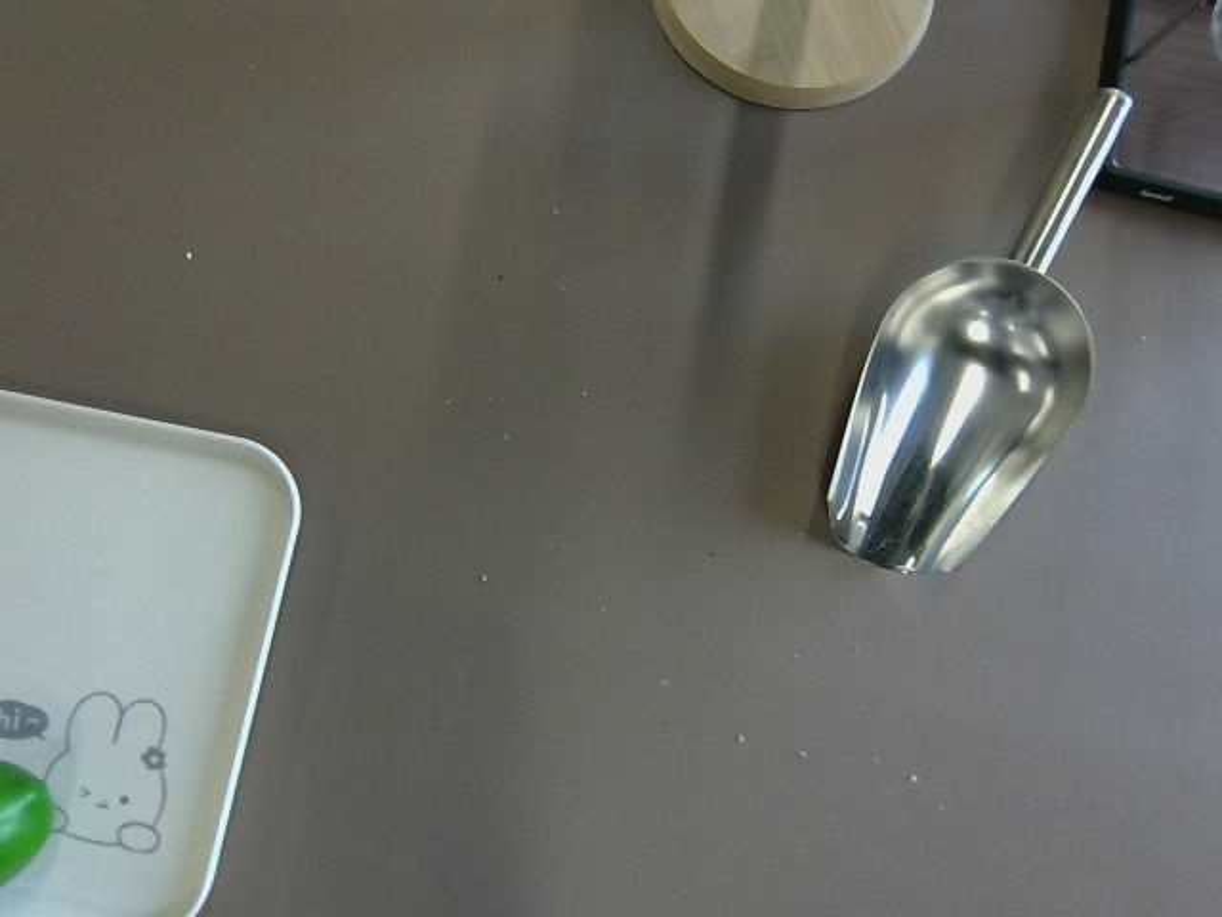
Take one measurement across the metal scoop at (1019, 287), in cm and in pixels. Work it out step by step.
Real size ≈ 25.3 cm
Opposite edges: (880, 567), (1118, 90)
Size in pixels = sqrt((1118 - 880)^2 + (567 - 90)^2) = 533 px
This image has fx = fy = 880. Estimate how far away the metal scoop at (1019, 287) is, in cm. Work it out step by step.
Depth = focal length * real size / size in pixels = 880 * 25.3 / 533 = 41.8 cm
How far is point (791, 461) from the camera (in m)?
0.422
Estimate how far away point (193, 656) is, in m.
0.393
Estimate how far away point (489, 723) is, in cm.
39.7
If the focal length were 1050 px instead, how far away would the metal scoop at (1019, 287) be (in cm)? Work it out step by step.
Depth = focal length * real size / size in pixels = 1050 * 25.3 / 533 = 49.8 cm
